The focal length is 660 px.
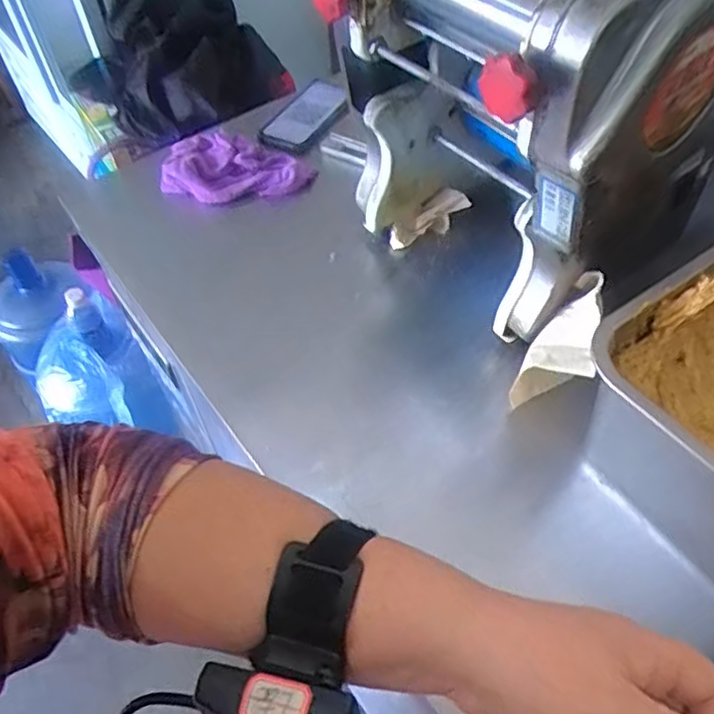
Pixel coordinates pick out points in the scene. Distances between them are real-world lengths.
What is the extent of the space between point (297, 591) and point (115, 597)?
84mm

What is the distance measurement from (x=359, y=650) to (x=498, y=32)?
0.637 meters

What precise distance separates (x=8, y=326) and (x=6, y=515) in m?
1.216

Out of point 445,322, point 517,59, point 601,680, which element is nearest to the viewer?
point 601,680

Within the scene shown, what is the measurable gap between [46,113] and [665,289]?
188.4cm

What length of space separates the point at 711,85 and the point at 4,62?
1.914m

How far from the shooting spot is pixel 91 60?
1240 millimetres

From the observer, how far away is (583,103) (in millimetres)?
469

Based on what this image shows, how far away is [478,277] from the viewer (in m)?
0.758

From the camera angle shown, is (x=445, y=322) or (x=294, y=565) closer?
(x=294, y=565)

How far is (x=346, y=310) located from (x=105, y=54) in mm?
697

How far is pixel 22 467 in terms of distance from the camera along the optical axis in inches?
11.33

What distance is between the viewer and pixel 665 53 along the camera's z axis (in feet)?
1.500

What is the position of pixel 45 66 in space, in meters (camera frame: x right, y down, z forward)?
(-0.758, -0.707, 1.611)

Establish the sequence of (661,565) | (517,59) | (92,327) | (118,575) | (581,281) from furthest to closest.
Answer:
(92,327) > (581,281) > (661,565) > (517,59) > (118,575)

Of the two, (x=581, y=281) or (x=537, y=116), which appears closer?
(x=537, y=116)

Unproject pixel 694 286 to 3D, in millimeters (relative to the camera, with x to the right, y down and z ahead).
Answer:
(285, -60, 559)

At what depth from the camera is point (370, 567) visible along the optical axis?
28.8 cm

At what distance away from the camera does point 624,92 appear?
466 mm

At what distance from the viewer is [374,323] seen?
91.1 centimetres

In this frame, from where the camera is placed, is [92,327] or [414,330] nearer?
[414,330]

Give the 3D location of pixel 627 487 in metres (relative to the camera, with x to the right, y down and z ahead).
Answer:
(0.248, 0.119, 0.607)

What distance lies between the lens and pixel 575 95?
46.2 cm
